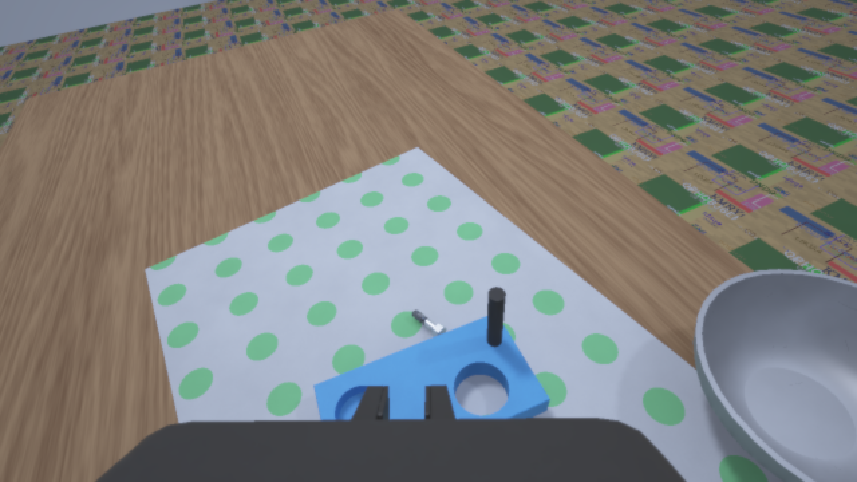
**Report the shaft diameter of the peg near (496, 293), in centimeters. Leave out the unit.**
1.0

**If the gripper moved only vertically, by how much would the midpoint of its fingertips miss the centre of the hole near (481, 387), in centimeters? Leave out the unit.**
5.4

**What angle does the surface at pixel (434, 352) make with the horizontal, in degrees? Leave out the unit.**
0

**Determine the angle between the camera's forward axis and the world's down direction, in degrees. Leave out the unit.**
44

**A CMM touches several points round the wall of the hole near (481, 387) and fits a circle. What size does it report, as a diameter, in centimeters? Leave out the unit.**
3.2

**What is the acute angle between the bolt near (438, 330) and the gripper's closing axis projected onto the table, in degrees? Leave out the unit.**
44

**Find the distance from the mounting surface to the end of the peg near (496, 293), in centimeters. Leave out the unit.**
4.9

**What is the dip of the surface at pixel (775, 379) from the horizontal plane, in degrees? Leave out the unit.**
0

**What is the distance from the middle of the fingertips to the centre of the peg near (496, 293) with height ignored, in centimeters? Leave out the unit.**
8.5

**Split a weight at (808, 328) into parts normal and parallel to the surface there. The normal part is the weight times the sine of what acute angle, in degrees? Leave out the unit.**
40

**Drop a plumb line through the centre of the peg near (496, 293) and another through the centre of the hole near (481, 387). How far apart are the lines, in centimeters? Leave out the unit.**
3.2

